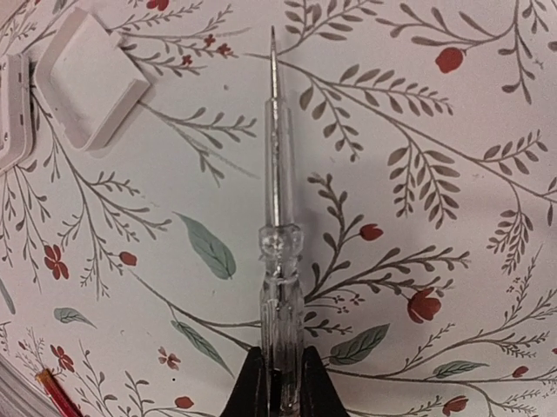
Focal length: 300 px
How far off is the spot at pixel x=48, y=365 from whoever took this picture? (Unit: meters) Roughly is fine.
The depth is 0.13 meters.
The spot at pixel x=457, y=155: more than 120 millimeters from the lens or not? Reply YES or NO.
NO
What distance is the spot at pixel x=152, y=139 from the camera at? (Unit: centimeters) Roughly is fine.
The spot at pixel x=152, y=139 sits about 9 centimeters away.
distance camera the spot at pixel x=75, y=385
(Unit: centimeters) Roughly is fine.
Depth: 12 centimeters.
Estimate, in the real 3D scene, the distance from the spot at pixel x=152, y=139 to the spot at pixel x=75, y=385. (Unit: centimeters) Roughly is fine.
Approximately 15 centimeters.
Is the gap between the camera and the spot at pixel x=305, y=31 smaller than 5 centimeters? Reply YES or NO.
NO
